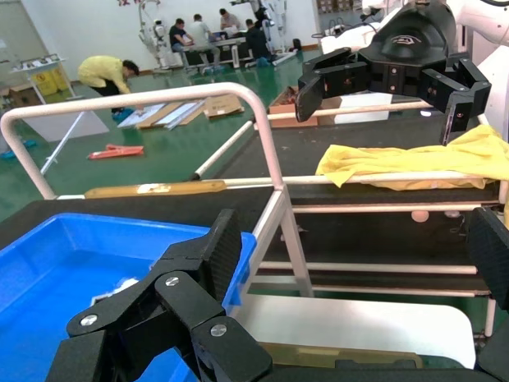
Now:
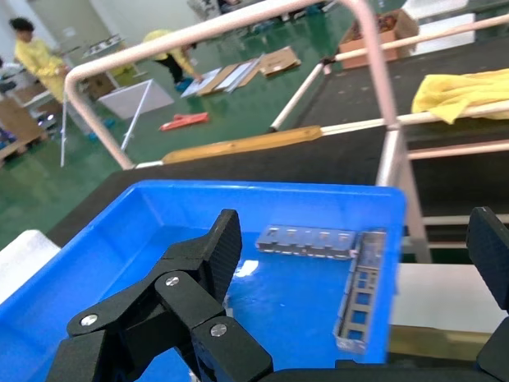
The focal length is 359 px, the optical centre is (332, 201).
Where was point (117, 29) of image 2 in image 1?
[56, 50]
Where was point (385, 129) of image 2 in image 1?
[273, 189]
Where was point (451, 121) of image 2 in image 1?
[339, 185]
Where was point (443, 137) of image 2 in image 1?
[336, 197]
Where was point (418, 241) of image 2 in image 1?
[301, 281]
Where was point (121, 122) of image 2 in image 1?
[45, 145]
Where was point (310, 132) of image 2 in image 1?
[216, 185]
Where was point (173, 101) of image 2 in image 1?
[108, 130]
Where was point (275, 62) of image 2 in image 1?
[220, 105]
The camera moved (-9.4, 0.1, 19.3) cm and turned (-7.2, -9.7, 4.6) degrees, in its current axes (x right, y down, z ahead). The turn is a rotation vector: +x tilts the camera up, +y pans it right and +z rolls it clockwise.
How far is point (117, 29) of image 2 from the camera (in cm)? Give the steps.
Match in image 1: (56, 50)
Lens distortion: small
Corrected for the turn = (56, 50) rotated by (7.2, 9.7, -4.6) degrees = (119, 34)
Shift in y = 34 - 29 = 5 px, too small to triangulate
Estimated depth: about 568.8 cm
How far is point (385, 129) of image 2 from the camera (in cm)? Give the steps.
Match in image 1: (273, 189)
Lens distortion: small
Corrected for the turn = (273, 189) rotated by (7.2, 9.7, -4.6) degrees = (331, 146)
Shift in x = 331 - 385 = -54 px
Pixels from centre = 331 - 332 = -1 px
Depth = (focal length * move right - pixels from centre * move ahead) / shift = (359 * (-9.4) - (-1) * 19.3) / (-54) = (-3374.6 - (-19.3)) / (-54) = -3355.3 / (-54) = 62.1 cm
